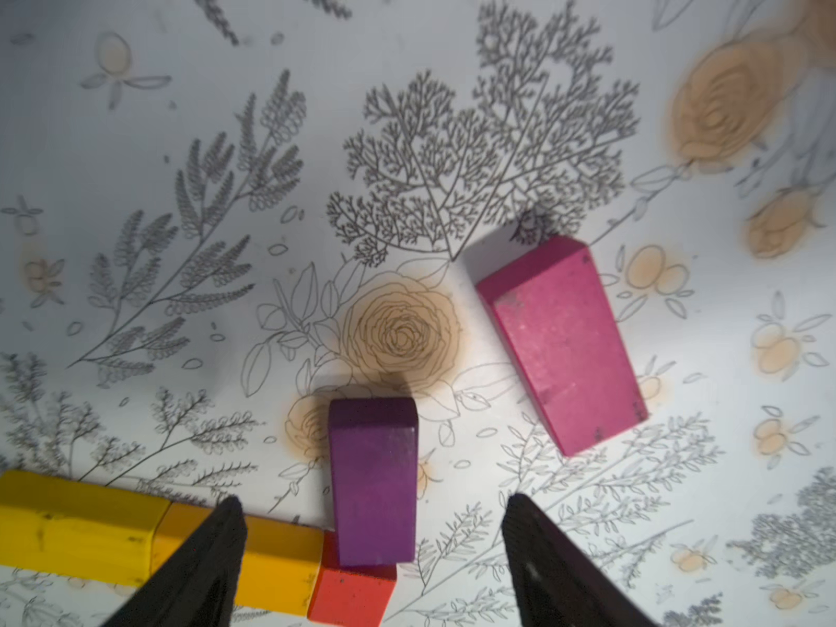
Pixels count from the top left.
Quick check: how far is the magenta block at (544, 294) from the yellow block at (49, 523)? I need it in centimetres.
About 17.6 cm
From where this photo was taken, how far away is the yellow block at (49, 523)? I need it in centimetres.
About 12.2 cm
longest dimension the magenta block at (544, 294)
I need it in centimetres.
About 6.1 cm
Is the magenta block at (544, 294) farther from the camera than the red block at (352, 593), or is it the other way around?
The red block
